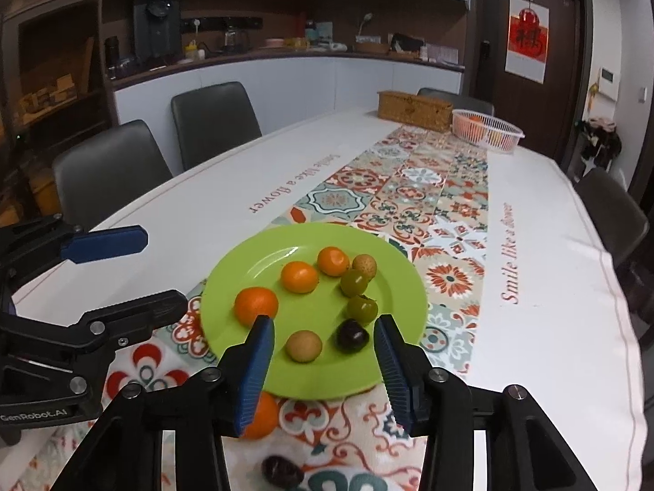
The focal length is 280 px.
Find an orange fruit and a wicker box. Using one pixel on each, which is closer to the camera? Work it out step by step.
Orange fruit: at (253, 301), depth ≈ 22.7 cm
Wicker box: at (419, 110), depth ≈ 81.1 cm
Depths: 22.7 < 81.1
Closer to the camera: orange fruit
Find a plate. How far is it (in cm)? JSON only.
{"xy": [255, 262], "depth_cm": 30.2}
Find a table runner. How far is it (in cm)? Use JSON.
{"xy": [416, 190], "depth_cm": 46.7}
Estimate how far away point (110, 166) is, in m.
0.638
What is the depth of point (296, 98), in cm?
145.1
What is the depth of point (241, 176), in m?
0.510
